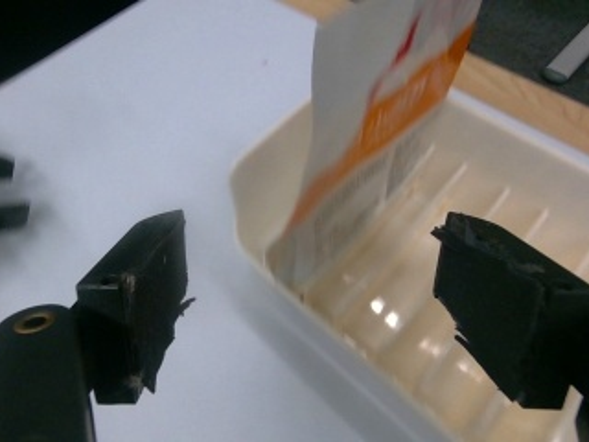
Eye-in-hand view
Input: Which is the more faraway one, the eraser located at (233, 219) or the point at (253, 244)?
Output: Not in frame.
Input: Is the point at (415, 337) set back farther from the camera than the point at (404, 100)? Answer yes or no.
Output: Yes.
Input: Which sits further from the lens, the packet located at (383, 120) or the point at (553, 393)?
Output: The packet located at (383, 120).
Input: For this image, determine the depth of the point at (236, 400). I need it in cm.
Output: 24.9 cm.
